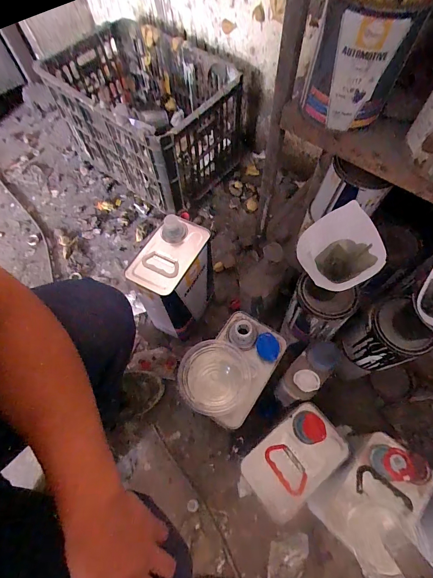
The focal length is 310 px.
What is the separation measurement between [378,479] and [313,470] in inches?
3.92

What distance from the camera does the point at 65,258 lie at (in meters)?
0.865

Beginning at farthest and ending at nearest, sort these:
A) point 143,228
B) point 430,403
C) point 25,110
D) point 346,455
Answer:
point 25,110 > point 143,228 > point 430,403 > point 346,455

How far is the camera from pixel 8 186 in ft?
3.217

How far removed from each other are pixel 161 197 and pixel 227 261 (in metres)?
0.260

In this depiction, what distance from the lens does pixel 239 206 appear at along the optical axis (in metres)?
0.959

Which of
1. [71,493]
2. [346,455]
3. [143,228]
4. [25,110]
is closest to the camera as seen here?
[71,493]

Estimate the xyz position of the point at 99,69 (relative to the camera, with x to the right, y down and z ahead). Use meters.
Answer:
(-0.340, -0.634, 0.886)

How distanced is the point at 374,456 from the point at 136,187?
0.868m

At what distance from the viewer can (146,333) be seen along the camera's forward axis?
796mm

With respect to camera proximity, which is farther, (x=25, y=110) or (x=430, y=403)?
(x=25, y=110)

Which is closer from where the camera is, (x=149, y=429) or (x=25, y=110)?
(x=149, y=429)

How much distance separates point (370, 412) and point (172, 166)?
2.515 feet

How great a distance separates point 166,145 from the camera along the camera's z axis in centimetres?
71.3

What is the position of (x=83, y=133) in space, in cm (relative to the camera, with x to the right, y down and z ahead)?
(-38.3, -44.8, 88.2)

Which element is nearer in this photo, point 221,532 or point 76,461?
point 76,461

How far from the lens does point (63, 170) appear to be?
39.72 inches

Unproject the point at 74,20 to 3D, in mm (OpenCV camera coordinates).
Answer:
(-444, -837, 955)

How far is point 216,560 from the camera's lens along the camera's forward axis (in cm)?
58.7

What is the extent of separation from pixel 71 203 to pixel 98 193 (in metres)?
0.088

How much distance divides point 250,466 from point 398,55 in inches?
24.09

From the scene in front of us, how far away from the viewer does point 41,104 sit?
1102 millimetres

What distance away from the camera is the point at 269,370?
0.504 metres
